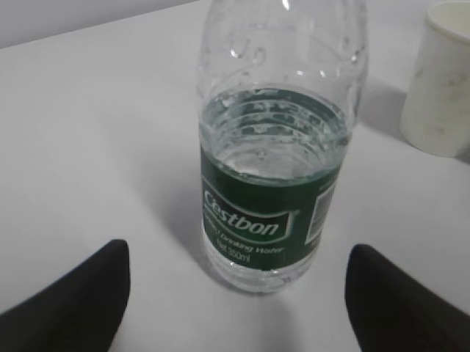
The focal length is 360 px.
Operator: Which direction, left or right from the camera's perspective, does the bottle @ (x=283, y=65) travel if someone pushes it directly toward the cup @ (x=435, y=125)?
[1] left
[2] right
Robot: 2
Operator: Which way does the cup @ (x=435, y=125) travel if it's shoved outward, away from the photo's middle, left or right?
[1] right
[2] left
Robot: 1
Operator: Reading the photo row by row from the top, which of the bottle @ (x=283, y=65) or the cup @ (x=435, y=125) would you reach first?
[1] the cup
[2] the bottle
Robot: 2
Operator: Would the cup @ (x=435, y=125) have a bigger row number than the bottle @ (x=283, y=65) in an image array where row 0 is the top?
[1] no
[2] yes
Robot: 2
